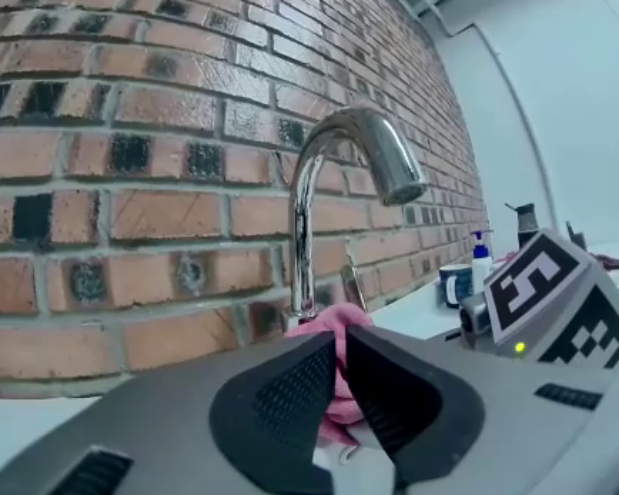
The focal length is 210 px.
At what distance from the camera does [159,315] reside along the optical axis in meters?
0.19

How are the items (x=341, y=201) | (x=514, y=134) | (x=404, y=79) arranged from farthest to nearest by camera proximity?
(x=514, y=134)
(x=404, y=79)
(x=341, y=201)

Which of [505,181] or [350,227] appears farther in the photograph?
[505,181]

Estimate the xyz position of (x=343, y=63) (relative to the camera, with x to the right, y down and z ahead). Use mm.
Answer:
(63, -408, 374)

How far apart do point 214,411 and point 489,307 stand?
0.476 feet

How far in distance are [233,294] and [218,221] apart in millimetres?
81

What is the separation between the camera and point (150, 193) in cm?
19.1

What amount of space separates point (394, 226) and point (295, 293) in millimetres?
306

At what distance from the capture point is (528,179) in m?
0.83

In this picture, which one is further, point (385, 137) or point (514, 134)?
point (514, 134)

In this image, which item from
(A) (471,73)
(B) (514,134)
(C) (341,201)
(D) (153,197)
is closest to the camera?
(D) (153,197)

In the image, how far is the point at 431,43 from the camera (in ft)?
3.35

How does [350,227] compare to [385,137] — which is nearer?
[385,137]

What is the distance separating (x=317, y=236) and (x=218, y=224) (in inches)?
5.31

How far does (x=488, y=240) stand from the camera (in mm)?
1016

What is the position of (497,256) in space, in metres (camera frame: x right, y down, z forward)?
(1.152, 0.080, 1.043)

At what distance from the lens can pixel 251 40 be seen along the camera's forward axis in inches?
9.91

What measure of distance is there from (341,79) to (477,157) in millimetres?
1255

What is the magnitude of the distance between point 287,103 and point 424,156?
0.48 meters

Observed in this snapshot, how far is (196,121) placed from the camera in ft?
0.70

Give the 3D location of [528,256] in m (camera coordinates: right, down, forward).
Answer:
(0.133, 0.009, 0.093)

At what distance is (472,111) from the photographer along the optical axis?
1021mm

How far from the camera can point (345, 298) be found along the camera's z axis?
0.33 meters
